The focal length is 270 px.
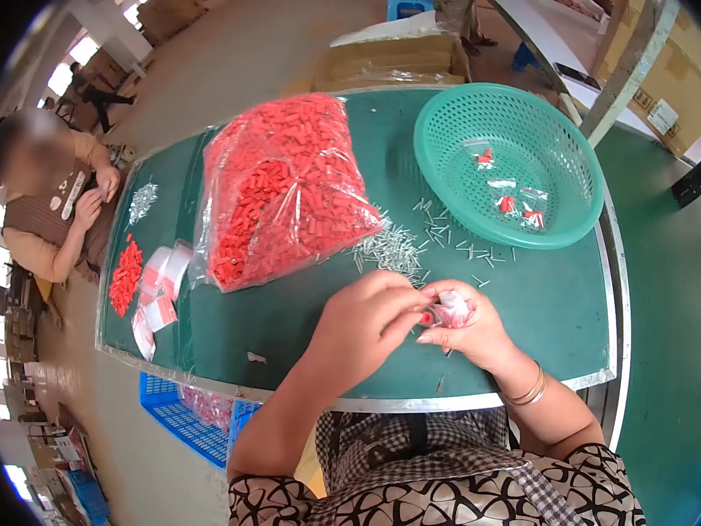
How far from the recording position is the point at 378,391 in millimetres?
326

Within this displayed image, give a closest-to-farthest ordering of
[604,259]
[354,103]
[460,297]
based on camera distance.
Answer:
[460,297] → [604,259] → [354,103]

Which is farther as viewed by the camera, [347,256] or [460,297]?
[347,256]

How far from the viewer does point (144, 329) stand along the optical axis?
1.343 ft

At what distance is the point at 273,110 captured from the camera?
384 millimetres

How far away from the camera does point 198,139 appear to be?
557mm

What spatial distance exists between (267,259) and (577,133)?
0.505 metres

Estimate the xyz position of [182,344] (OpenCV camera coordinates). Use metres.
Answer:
(-0.312, 0.145, 0.408)

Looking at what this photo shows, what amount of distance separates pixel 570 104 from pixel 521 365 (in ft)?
1.871

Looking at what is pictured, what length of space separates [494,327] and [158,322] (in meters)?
0.549

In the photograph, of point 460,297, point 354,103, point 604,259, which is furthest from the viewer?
point 354,103

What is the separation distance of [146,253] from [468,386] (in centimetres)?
67.5

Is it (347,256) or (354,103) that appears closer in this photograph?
(347,256)

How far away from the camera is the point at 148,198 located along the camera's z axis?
52.6 centimetres

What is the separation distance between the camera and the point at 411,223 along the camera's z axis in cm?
37.6

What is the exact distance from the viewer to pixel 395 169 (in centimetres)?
41.3

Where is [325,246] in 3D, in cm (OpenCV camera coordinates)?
(-3.4, -2.2, 37.0)

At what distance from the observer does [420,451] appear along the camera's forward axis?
30.5cm

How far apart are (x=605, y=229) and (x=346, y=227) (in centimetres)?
45.0

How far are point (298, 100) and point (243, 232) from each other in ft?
0.794

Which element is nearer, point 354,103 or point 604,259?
point 604,259

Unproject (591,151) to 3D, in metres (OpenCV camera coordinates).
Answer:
(0.338, -0.167, 0.241)

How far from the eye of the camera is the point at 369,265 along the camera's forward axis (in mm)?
377
